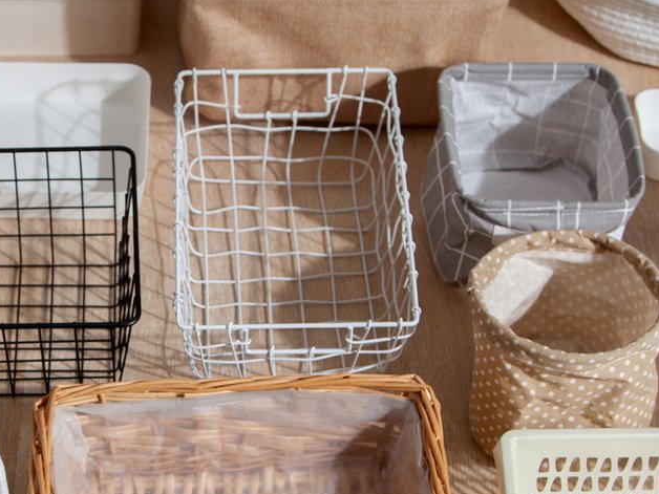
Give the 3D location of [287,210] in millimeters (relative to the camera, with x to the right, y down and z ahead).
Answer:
(-56, -48, 1895)

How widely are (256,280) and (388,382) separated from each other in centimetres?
33

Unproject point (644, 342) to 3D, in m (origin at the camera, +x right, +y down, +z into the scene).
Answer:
(0.32, 0.10, 1.51)

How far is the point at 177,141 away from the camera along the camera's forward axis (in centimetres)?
181

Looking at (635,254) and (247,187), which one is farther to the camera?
(247,187)

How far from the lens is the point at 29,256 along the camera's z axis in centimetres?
180

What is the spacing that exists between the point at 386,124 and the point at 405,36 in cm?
15

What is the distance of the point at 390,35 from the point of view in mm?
1850

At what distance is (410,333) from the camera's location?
1.61 metres

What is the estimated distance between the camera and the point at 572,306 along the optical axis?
5.52 feet

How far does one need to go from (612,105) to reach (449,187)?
0.26m

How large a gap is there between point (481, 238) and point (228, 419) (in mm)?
382

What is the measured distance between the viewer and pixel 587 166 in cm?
190

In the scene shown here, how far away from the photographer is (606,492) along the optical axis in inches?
61.0

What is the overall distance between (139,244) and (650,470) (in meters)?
0.65

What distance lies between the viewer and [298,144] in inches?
77.9

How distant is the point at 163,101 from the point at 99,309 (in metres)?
0.40

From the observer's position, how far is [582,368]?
59.0 inches

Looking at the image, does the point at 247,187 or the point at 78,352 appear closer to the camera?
the point at 78,352

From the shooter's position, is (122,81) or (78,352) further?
(122,81)

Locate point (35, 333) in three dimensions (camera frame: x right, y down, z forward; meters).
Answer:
(-0.35, 0.10, 1.68)
